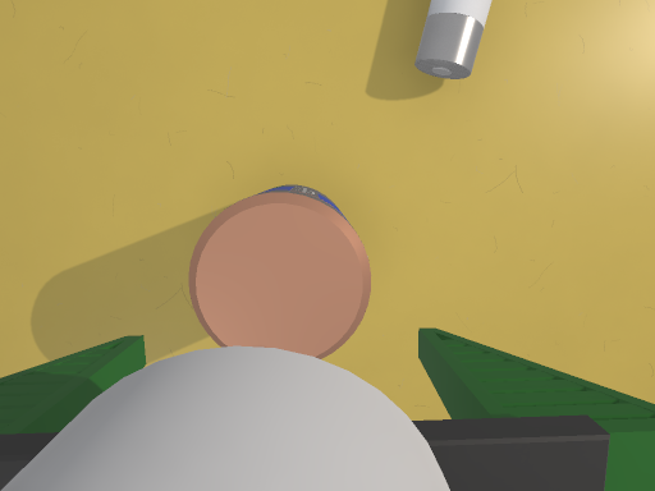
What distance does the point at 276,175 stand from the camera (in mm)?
259

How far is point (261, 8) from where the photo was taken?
0.242 meters

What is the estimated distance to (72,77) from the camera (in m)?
0.244

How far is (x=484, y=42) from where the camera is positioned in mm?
250

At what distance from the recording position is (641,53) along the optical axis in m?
0.255

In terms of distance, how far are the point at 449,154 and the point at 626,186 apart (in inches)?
4.83

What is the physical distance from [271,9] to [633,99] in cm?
23.7

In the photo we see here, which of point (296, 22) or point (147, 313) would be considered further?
point (147, 313)

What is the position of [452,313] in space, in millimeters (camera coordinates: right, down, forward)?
(87, 48, 281)

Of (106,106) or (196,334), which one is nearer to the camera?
(106,106)

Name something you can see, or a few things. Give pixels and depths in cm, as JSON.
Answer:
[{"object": "battery", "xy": [452, 37], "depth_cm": 21.8}, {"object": "can", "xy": [280, 274], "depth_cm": 15.8}]

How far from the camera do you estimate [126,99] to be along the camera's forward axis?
248mm

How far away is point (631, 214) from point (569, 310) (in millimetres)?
76

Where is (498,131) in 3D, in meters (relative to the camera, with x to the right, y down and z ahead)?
(0.110, -0.074, 0.260)

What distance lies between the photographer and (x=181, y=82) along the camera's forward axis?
0.811ft

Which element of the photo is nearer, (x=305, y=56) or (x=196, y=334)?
(x=305, y=56)

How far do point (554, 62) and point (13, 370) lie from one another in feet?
1.353

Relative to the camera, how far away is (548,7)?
0.812 ft
